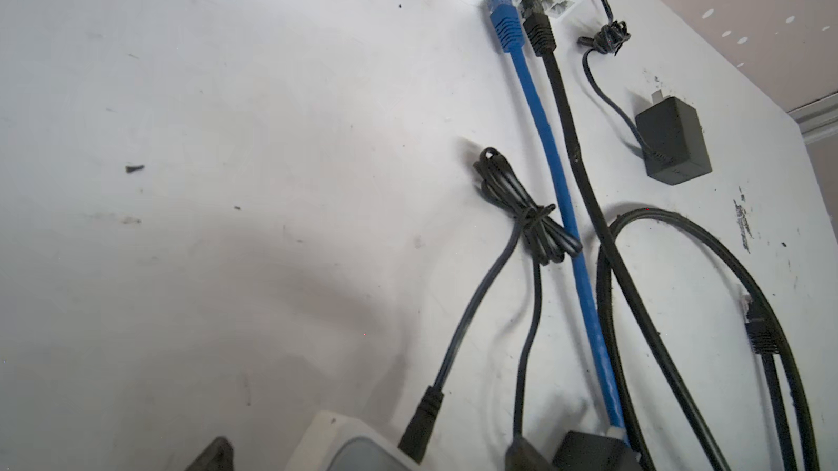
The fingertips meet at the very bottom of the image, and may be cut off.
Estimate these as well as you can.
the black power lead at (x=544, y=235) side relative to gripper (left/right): right
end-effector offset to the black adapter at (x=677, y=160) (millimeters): 211 to the right, 31 up and 174 forward
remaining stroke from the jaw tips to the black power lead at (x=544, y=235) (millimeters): 89
